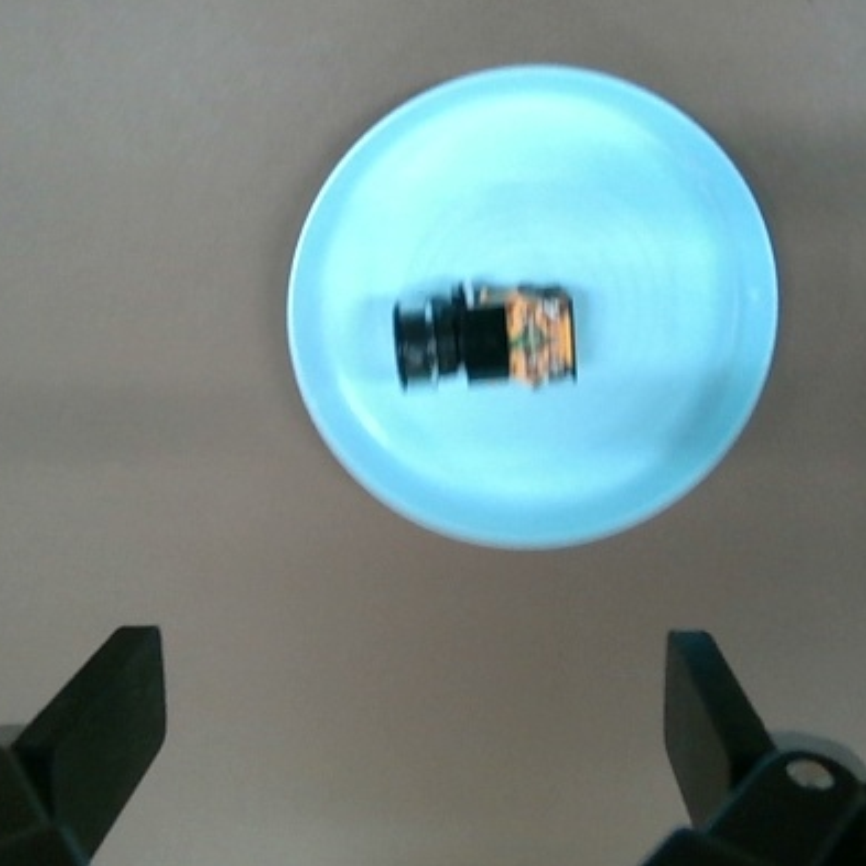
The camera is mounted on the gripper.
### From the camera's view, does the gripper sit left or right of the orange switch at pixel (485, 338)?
left

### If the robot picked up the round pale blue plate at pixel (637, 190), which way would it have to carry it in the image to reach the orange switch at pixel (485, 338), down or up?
down

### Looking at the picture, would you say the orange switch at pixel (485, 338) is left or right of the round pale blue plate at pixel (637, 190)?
left

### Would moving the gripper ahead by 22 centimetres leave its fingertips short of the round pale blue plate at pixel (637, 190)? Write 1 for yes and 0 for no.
0

